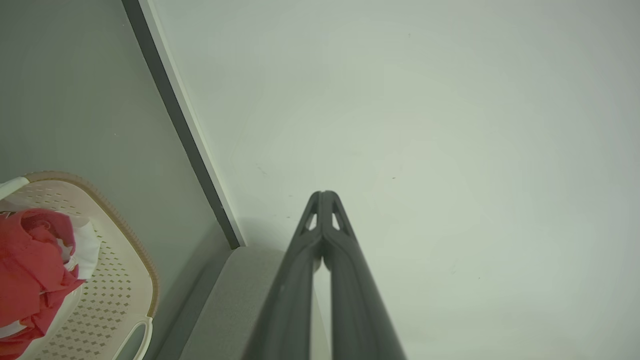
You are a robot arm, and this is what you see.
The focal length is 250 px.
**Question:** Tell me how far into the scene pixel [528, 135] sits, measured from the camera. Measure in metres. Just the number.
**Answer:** 0.565

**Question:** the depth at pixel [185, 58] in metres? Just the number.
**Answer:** 0.532

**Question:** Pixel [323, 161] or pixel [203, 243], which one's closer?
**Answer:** pixel [323, 161]

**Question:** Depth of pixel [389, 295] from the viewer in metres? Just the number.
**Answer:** 0.903

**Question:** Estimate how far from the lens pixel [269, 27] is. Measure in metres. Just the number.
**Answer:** 0.492

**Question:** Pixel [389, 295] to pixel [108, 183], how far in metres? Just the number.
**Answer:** 0.907

